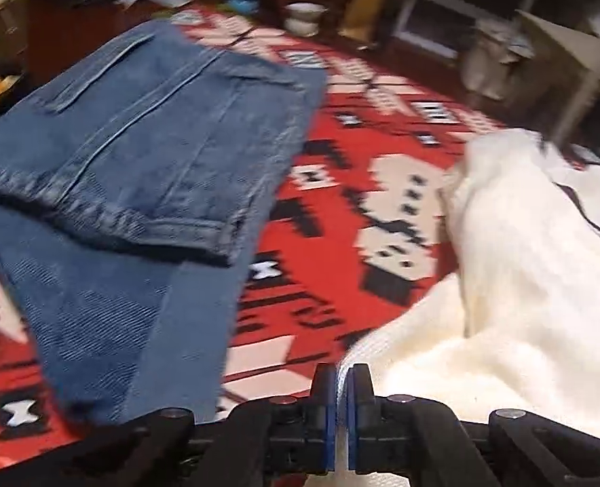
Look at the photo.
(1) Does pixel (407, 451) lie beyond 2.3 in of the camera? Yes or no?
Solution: yes
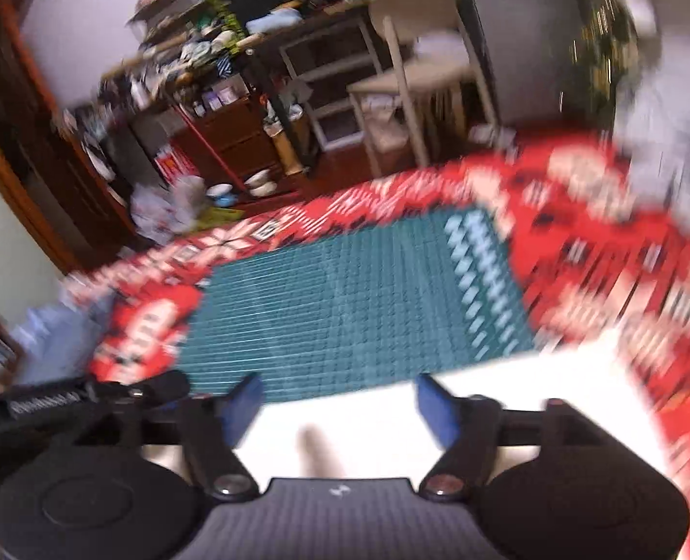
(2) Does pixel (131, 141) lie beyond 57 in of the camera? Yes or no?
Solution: yes
